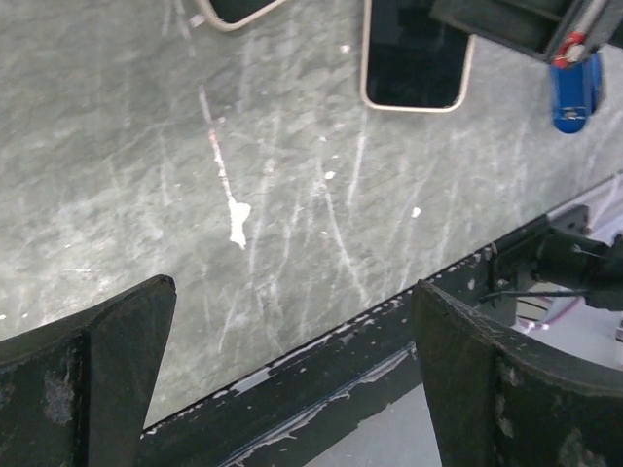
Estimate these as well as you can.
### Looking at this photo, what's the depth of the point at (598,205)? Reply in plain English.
The camera is separated from the point at (598,205) by 57.9 centimeters.

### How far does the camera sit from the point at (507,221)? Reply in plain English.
The distance between the camera and the point at (507,221) comes out to 47.6 centimeters.

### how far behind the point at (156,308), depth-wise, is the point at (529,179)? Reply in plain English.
Compared with the point at (156,308), the point at (529,179) is farther from the lens by 35.1 centimeters.

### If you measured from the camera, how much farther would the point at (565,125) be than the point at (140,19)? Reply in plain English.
The difference in camera distance, the point at (565,125) minus the point at (140,19), is 23.6 centimeters.

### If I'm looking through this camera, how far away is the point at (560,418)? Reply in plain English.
From where the picture was taken, the point at (560,418) is about 6.1 centimeters away.

